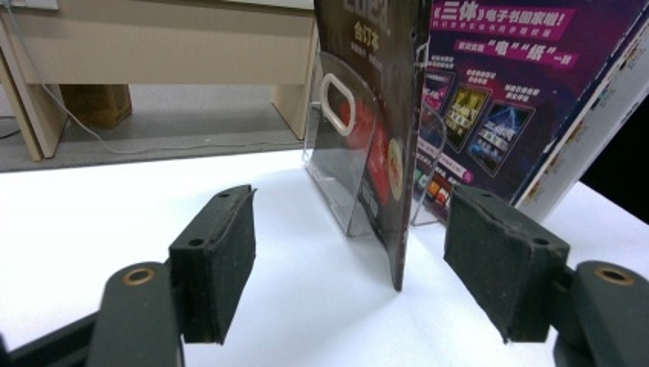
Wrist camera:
Estimate, in the real 3D scene, the distance from pixel column 512, row 42 to pixel column 328, row 115. Measure in mm. Leave out the unit.
=> 181
Estimate, in the real 3D scene, the distance from pixel column 74, row 340 to pixel column 84, row 74. Measure in mm. Leave out the unit.
=> 1576
Estimate, in the real 3D scene, the distance from pixel column 155, row 124 to pixel column 322, row 66. Measure in mm. Leave out the unit.
=> 1713
which of pixel column 251, row 338 and pixel column 512, row 42 does the camera see from farther away
=> pixel column 512, row 42
Which one is deeper in the image, pixel column 74, row 340 or pixel column 155, row 124?
=> pixel column 155, row 124
How far into the scene is pixel column 322, row 66, counting from the camera, in mm? Leave out the unit.
=> 342
Estimate the depth separation of pixel column 84, row 74 relative to pixel column 328, row 115. Measure in mm. Leave out the unit.
=> 942
